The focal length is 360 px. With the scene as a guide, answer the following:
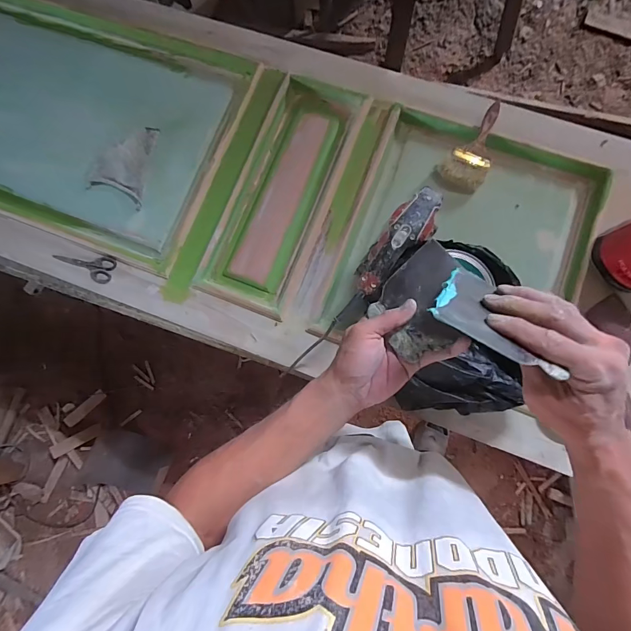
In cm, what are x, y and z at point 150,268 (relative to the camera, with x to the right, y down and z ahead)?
(-37.3, -10.5, 79.3)

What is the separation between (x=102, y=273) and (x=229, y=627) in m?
0.80

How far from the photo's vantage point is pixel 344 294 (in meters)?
0.80

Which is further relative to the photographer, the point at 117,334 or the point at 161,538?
the point at 117,334

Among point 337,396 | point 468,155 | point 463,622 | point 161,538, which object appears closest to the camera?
point 463,622

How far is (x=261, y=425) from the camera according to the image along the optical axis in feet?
1.41

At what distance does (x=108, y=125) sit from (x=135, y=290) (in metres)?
0.43

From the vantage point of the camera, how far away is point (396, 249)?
2.151 feet

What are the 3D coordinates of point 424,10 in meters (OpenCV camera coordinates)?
(0.512, -1.448, 1.769)

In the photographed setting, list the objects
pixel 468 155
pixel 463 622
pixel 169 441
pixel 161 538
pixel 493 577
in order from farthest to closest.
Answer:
pixel 169 441
pixel 468 155
pixel 161 538
pixel 493 577
pixel 463 622

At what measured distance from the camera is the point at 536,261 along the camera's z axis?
0.82 meters

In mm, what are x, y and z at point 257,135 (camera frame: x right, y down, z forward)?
(-142, -430, 867)

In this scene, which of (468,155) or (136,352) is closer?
(468,155)

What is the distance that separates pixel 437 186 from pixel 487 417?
51.8 cm

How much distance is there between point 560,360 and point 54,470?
183.1cm

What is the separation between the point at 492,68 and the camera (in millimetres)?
1724

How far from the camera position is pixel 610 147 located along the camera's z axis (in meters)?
0.85

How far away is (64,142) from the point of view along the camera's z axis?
0.88 meters

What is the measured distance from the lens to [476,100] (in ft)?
2.77

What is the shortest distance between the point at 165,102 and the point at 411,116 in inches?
23.57

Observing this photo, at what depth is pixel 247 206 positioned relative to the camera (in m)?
0.84

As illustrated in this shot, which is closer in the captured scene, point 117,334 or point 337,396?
point 337,396

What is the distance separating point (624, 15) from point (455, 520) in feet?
8.13
